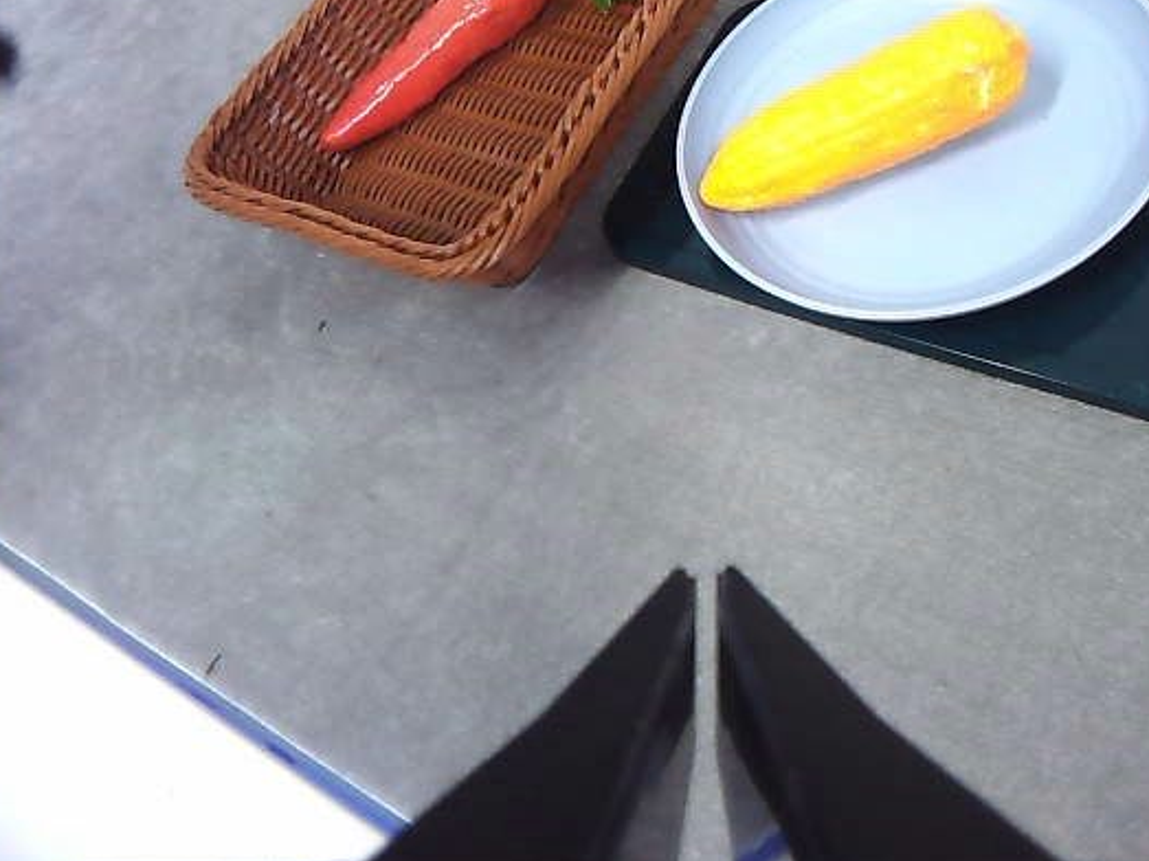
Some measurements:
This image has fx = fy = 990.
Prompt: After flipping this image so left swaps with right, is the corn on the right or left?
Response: left

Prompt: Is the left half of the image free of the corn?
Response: yes

